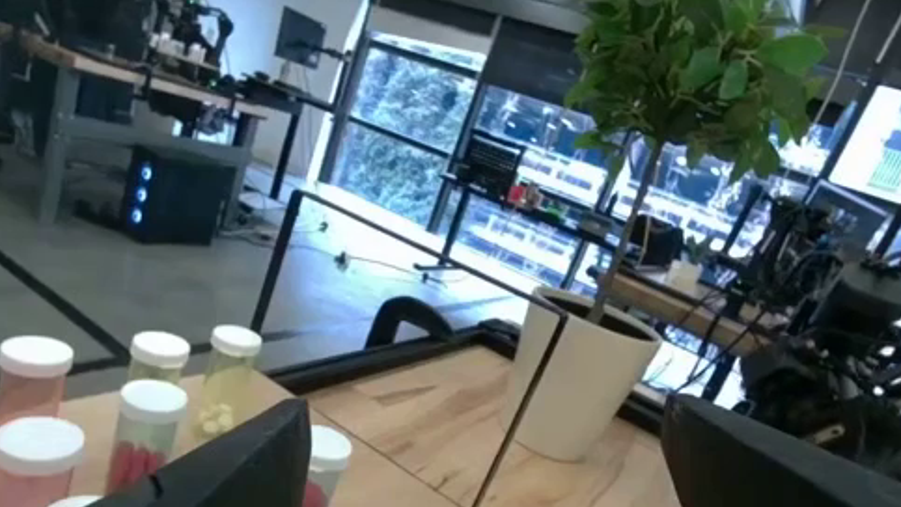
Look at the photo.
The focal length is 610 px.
| the white cap @ [38, 440] left/right of gripper | Left. |
| the white cap @ [38, 440] forward separation from the jaw tips along the tool axis | 80 millimetres. |
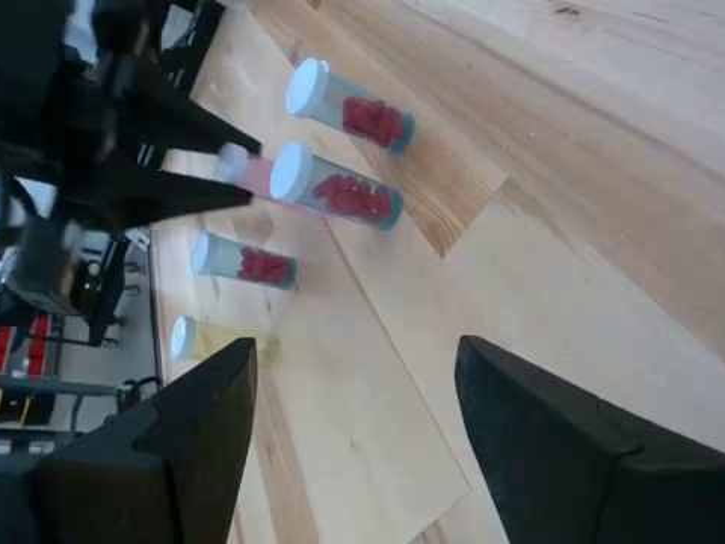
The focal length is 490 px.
| the white cap @ [311, 76] forward separation from the jaw tips along the tool axis | 134 millimetres. |
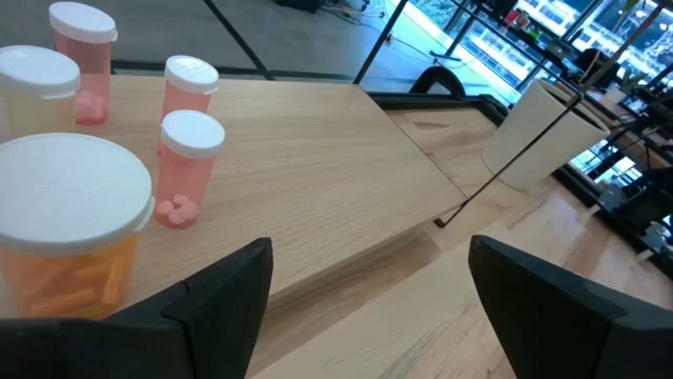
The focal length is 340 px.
| the pink-filled bottle @ [192, 132] forward separation from the jaw tips along the tool axis | 52 millimetres. |
